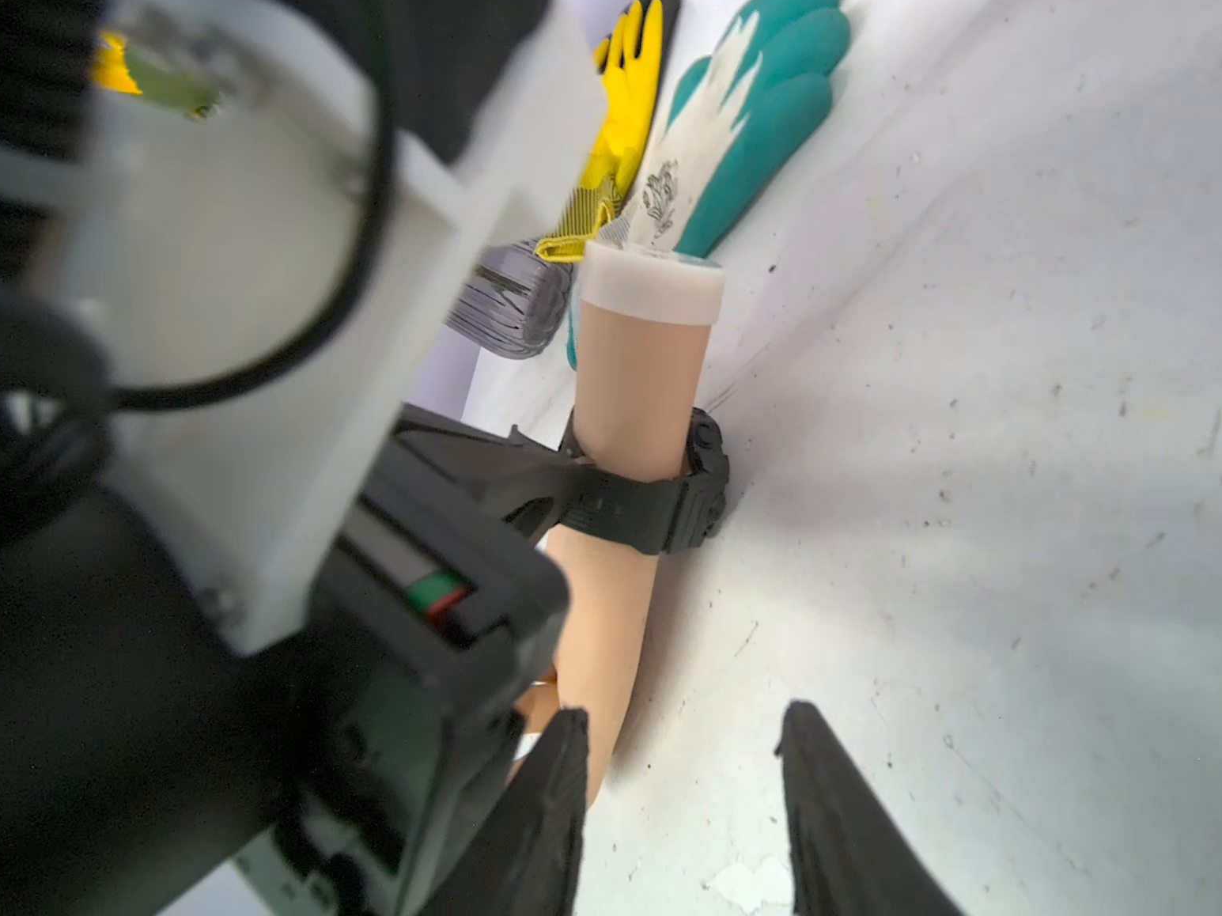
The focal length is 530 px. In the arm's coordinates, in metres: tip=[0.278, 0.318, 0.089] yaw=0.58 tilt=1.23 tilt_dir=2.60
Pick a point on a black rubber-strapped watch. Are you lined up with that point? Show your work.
Black rubber-strapped watch: pixel (663, 515)
Where the gripper would land if lowered straight down: (681, 733)
Gap right in the picture ≈ -0.054 m
Gap up in the picture ≈ 0.066 m
Picture right, in the arm's axes = (cos(yaw), sin(yaw)) = (cos(0.58), sin(0.58)) = (0.836, 0.548)
Picture up, in the arm's axes = (-sin(yaw), cos(yaw)) = (-0.548, 0.836)
Move = gap right · picture right + gap up · picture up = -0.054 · (0.836, 0.548) + 0.066 · (-0.548, 0.836) = (-0.081, 0.026) m
Target = tip + move = (0.278, 0.318) + (-0.081, 0.026) = (0.197, 0.344) m
Length of the move = √((-0.081)² + 0.026²) = 0.085 m
Lined up (within 0.02 m)? 0.085 ≥ 0.02, so no
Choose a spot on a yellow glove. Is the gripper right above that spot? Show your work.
Yellow glove: pixel (632, 54)
Where the gripper would land if lowered straight down: (681, 733)
Gap right in the picture ≈ -0.098 m
Gap up in the picture ≈ 0.425 m
Picture right, in the arm's axes = (cos(yaw), sin(yaw)) = (cos(0.58), sin(0.58)) = (0.836, 0.548)
Picture up, in the arm's axes = (-sin(yaw), cos(yaw)) = (-0.548, 0.836)
Move = gap right · picture right + gap up · picture up = -0.098 · (0.836, 0.548) + 0.425 · (-0.548, 0.836) = (-0.315, 0.302) m
Target = tip + move = (0.278, 0.318) + (-0.315, 0.302) = (-0.037, 0.620) m
Length of the move = √((-0.315)² + 0.302²) = 0.436 m
Lined up (within 0.02 m)? 0.436 ≥ 0.02, so no
